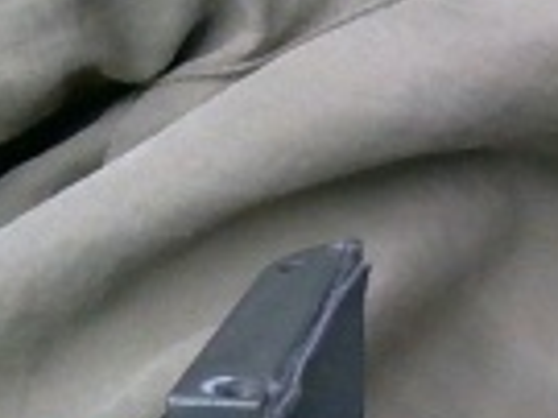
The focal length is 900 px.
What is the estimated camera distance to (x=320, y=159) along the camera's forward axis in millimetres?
158

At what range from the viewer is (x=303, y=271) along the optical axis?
0.10 m

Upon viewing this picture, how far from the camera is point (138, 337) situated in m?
0.15

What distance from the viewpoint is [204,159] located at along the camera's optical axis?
0.521 feet

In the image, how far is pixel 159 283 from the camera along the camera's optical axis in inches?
6.25

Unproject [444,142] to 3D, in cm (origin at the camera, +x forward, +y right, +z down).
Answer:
(15.6, 2.9, -1.2)

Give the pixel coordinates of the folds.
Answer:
[555,14]

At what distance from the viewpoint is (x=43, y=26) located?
0.19 metres

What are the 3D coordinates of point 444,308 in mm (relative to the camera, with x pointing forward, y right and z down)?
(143, 27, 16)

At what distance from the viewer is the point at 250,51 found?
0.19m

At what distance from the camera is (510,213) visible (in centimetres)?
14.9
